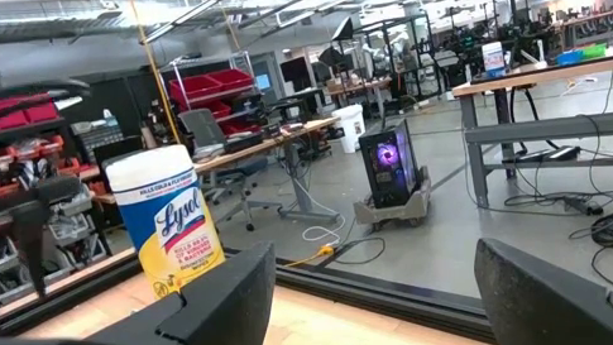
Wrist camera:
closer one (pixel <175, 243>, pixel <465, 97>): Pixel <175, 243>
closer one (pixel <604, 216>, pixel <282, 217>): Pixel <604, 216>
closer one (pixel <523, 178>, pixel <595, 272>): Pixel <595, 272>
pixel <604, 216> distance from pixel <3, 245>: 9.6 feet
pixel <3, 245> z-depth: 6.4 feet
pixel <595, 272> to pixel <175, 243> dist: 5.9 feet
